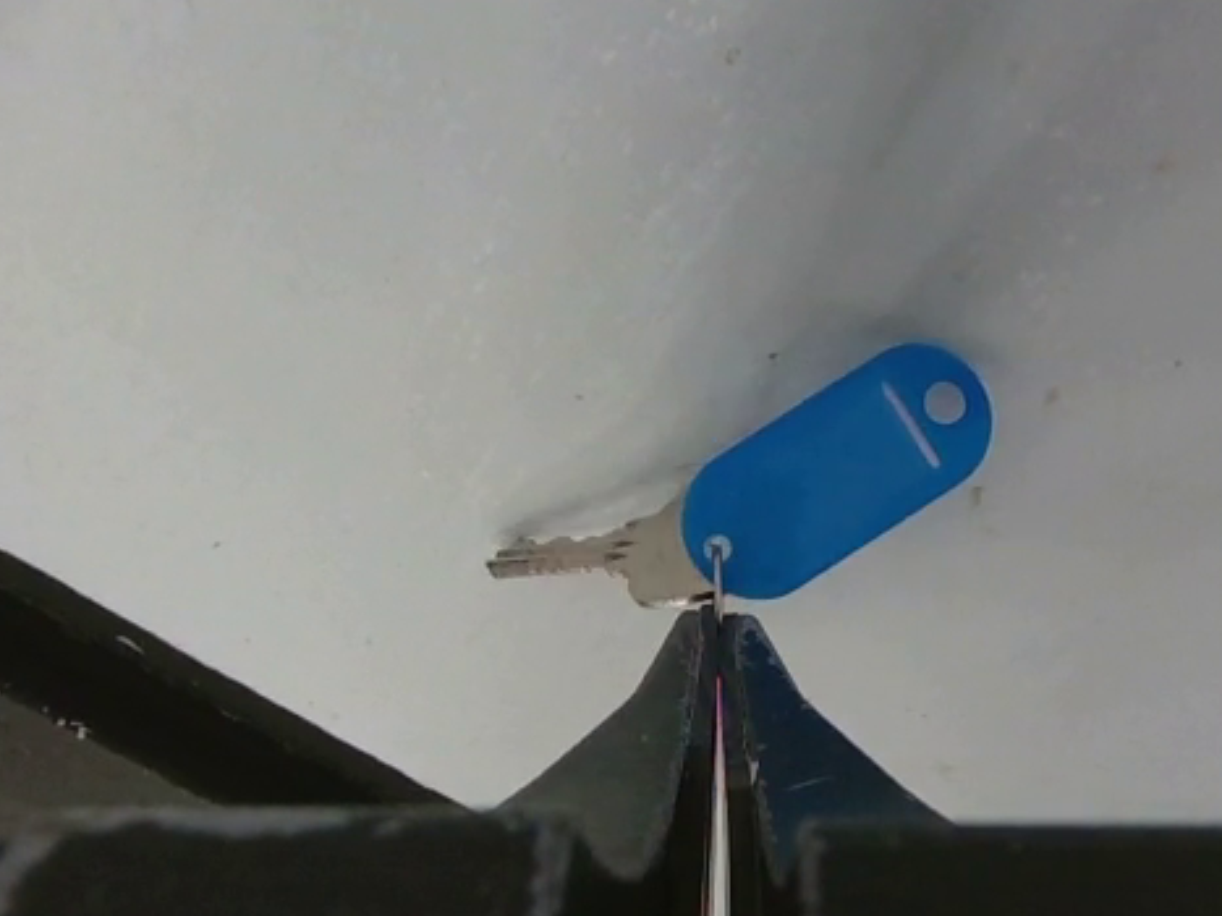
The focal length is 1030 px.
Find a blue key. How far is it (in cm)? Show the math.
Location: (893, 433)
Opposite edges: (696, 561), (979, 380)
Size in pixels = sqrt((979 - 696)**2 + (561 - 380)**2) = 336 px
Physical size ~ 4.9 cm
Depth = focal length * physical size / size in pixels = 1030 * 4.9 / 336 = 15.0 cm
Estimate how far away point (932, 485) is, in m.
0.150
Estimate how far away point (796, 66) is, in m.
0.132
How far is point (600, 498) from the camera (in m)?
0.175
